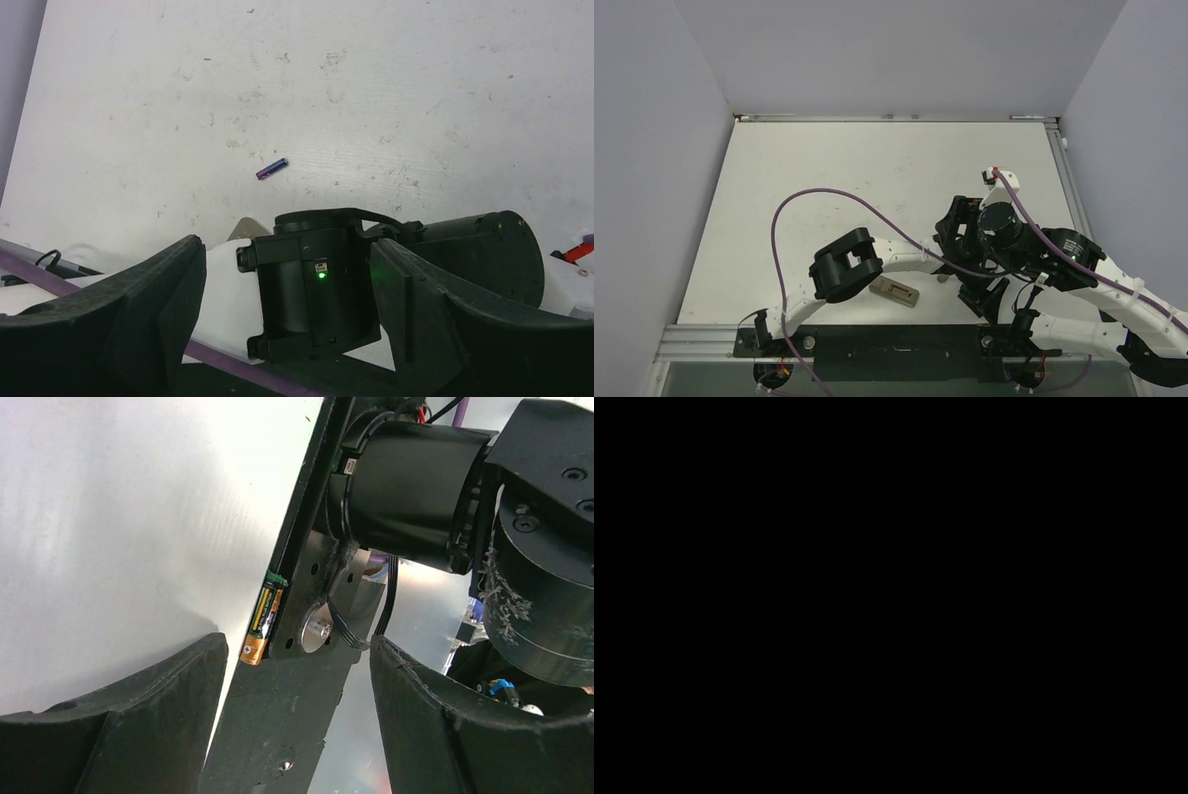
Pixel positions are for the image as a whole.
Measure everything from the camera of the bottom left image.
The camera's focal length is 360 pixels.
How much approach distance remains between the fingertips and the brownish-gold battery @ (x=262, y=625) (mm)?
14 mm
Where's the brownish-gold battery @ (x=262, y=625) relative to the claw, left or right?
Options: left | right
left
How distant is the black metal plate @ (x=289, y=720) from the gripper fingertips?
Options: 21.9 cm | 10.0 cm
10.0 cm
